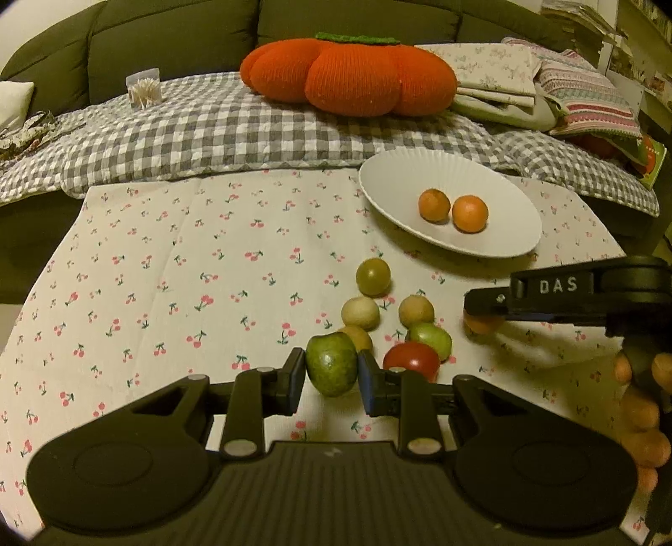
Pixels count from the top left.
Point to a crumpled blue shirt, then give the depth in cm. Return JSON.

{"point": null, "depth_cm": null}

Where in the image can you see a grey checked blanket? Return JSON.

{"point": [210, 126]}

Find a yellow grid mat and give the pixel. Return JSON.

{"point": null}

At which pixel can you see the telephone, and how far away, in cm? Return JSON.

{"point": null, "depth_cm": null}

Estimate the camera's range to point column 540, row 179. [cm] Return JSON.

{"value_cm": 41.5}

Please report the distance between the lens and the cherry-print cloth at column 189, row 273. [cm] Return JSON.

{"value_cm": 26.7}

